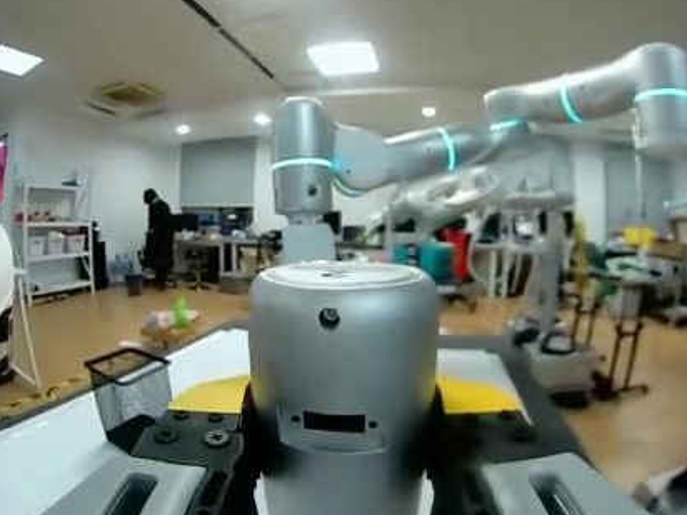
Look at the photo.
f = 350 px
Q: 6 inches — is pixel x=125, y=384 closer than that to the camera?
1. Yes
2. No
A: 2
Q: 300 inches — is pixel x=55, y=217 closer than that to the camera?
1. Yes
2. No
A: 1
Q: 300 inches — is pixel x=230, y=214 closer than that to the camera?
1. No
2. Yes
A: 2
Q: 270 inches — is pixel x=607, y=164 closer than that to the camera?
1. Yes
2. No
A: 1
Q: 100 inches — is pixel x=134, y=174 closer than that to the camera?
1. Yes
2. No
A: 2
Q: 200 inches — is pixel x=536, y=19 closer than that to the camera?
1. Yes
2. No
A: 1
